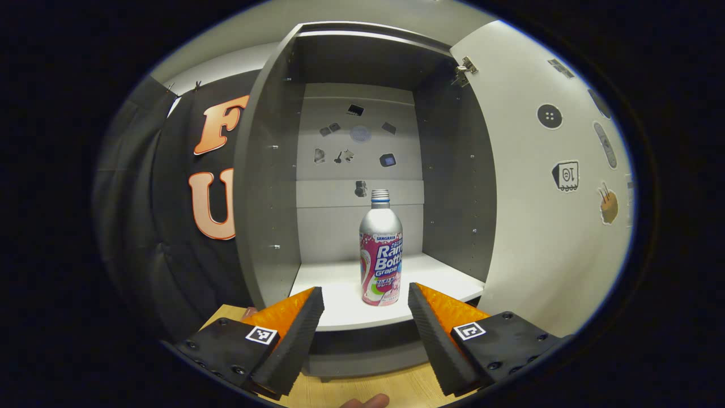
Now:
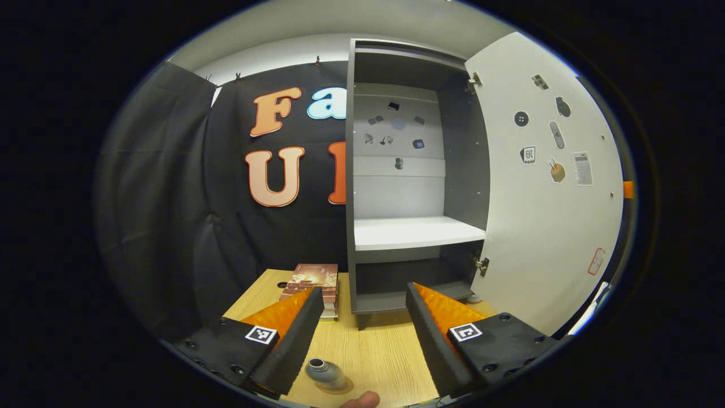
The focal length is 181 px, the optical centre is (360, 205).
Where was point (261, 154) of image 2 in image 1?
[203, 176]
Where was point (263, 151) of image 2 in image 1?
[205, 173]
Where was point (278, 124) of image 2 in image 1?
[223, 140]
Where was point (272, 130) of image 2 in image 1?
[215, 147]
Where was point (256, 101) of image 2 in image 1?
[206, 112]
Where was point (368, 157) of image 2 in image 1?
[318, 181]
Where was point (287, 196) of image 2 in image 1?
[230, 228]
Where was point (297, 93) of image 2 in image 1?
[248, 102]
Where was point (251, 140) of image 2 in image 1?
[195, 159]
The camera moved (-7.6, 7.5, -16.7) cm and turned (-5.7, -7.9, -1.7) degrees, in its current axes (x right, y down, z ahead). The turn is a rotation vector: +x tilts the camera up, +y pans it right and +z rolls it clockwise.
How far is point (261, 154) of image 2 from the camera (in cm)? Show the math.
In image 1: (203, 176)
Lens distortion: too large to triangulate
Estimated depth ≈ 78.1 cm
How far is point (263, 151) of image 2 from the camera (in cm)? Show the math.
In image 1: (205, 173)
Lens distortion: too large to triangulate
Estimated depth ≈ 78.0 cm
